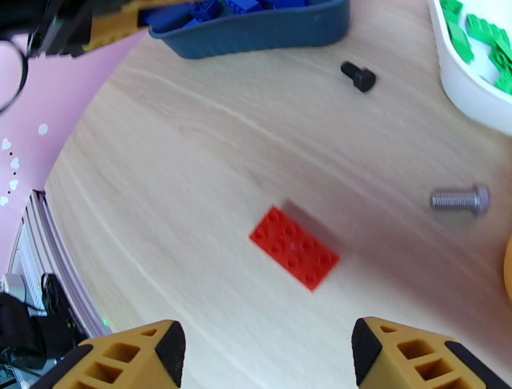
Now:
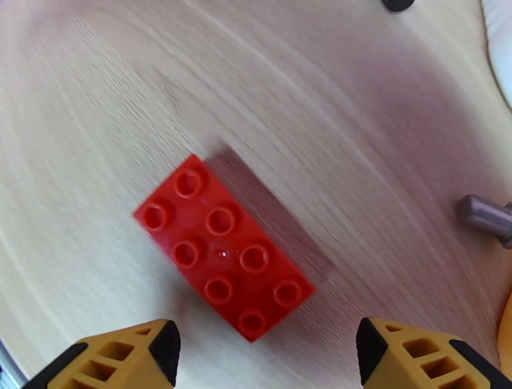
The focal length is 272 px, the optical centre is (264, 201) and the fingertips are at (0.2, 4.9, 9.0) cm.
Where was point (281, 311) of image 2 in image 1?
[323, 270]
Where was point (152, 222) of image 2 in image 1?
[257, 237]
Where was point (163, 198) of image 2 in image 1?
[261, 226]
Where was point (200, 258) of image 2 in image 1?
[282, 249]
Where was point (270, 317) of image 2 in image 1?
[318, 274]
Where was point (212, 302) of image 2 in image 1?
[290, 269]
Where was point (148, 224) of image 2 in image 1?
[256, 239]
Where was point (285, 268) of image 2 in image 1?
[321, 247]
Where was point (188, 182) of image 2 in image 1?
[272, 216]
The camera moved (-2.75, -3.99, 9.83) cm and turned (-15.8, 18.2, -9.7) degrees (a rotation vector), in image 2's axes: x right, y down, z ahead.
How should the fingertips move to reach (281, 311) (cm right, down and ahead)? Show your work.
Match in image 1: (323, 270)
Lens distortion: small
Without the rotation = (323, 270) rotated by (15.8, -18.2, 9.7) degrees = (229, 194)
Parallax in y = 194 - 311 = -117 px
Pixels from centre = 194 - 201 = -7 px
Depth = (focal length * move down - pixels from centre * move ahead) / parallax = (272 * (-3.99) - (-7) * 9.83) / (-117) = (-1085.28 - (-68.81)) / (-117) = -1016.47 / (-117) = 8.7 cm
Right of the camera ≈ 0.6 cm
Down from the camera ≈ 3.8 cm
Offset = (right, down, depth) - fingertips = (0.6, 3.8, 8.7) - (0.2, 4.9, 9.0) = (0.4, -1.1, -0.3) cm
Would closing now pinch that exact spot? maybe
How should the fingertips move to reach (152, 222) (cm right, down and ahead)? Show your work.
Match in image 1: (257, 237)
Lens distortion: small
Without the rotation = (257, 237) rotated by (15.8, -18.2, 9.7) degrees = (167, 151)
Parallax in y = 151 - 222 = -71 px
Pixels from centre = 151 - 201 = -50 px
Depth = (focal length * move down - pixels from centre * move ahead) / parallax = (272 * (-3.99) - (-50) * 9.83) / (-71) = (-1085.28 - (-491.5)) / (-71) = -593.78 / (-71) = 8.4 cm
Right of the camera ≈ -3.7 cm
Down from the camera ≈ 0.7 cm
Offset = (right, down, depth) - fingertips = (-3.7, 0.7, 8.4) - (0.2, 4.9, 9.0) = (-3.9, -4.2, -0.6) cm
Would closing now pinch that exact spot? no
